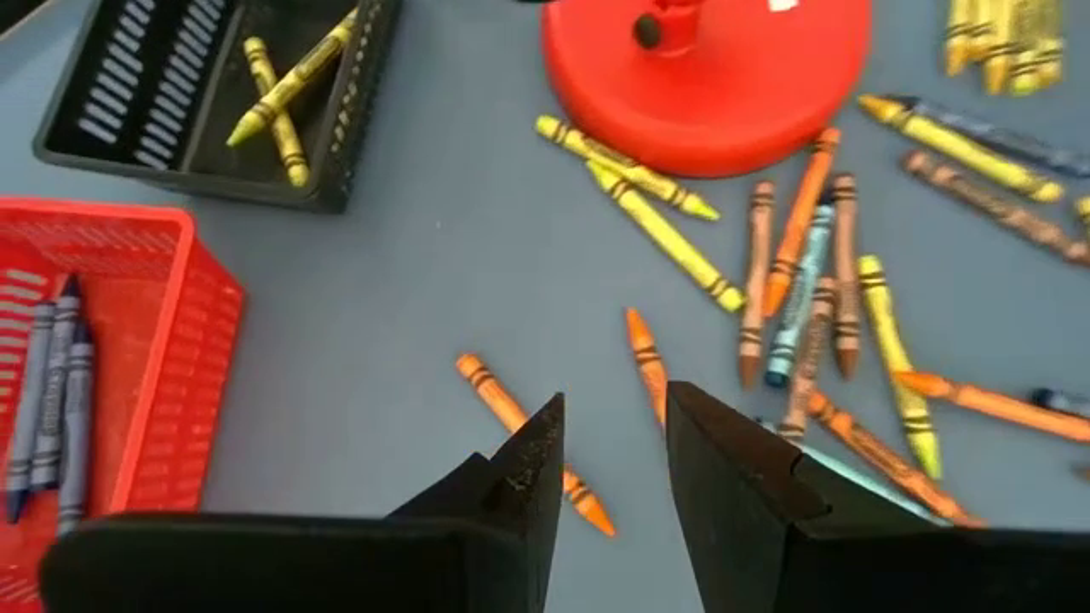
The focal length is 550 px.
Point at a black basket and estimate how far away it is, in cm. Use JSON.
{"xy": [157, 91], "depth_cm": 24.6}
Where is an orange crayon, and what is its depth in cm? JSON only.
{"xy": [826, 143], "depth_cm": 24.5}
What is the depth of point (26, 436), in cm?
22.7
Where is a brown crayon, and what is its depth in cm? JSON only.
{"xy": [940, 176], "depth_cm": 24.0}
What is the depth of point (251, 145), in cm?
26.0
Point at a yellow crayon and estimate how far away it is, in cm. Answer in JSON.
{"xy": [554, 130], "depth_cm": 25.2}
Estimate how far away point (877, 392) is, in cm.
22.6
